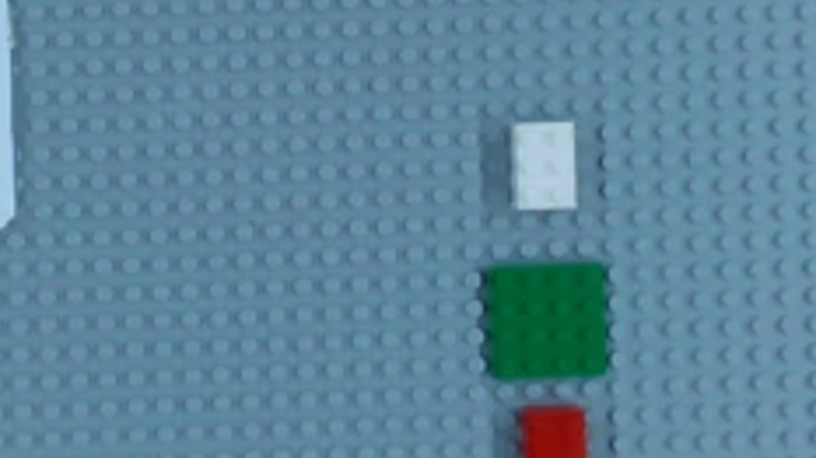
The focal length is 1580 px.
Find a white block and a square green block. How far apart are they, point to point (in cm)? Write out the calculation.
White block: pixel (541, 138), depth ≈ 43.5 cm
Square green block: pixel (541, 295), depth ≈ 44.2 cm
Gap in the image plane ≈ 4.4 cm
Depth gap = 44.2 - 43.5 = 0.7 cm
Total distance = sqrt(gap in the image plane^2 + depth gap^2) = sqrt(4.4^2 + 0.7^2) = 4.5 cm
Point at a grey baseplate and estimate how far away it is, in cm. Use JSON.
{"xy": [159, 382], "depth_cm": 44.3}
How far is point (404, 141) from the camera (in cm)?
44.3
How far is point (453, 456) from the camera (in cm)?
44.4
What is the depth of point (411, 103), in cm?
44.3
